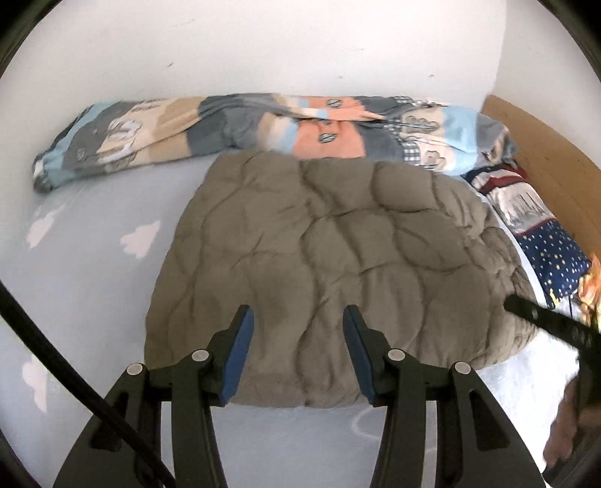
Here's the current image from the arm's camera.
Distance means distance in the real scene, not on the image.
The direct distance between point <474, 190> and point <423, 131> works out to 29.0 cm.
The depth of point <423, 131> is 55.4 cm.
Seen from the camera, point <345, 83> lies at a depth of 78.8 cm.
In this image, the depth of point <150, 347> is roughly 15.5 cm.
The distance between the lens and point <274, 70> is 73.2 cm.
